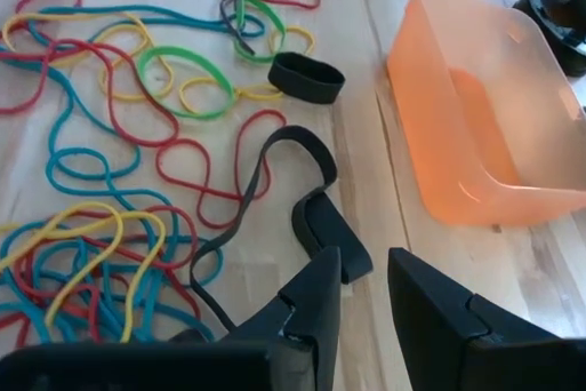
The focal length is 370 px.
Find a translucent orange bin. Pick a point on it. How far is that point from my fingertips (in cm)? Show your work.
Where the fingertips would meet: pixel (373, 267), depth ≈ 10.9 cm
Translucent orange bin: pixel (499, 126), depth ≈ 34.6 cm
Ahead = object depth - fingertip depth = 34.6 - 10.9 = 23.7 cm
Right of the fingertips ≈ 14.1 cm
Down from the fingertips ≈ -9.1 cm
Straight-line distance = √(ahead² + right² + down²) = √(23.7² + 14.1² + (-9.1)²) = 29.0 cm
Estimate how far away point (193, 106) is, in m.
0.24
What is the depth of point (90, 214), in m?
0.18
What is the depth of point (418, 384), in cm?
8.4
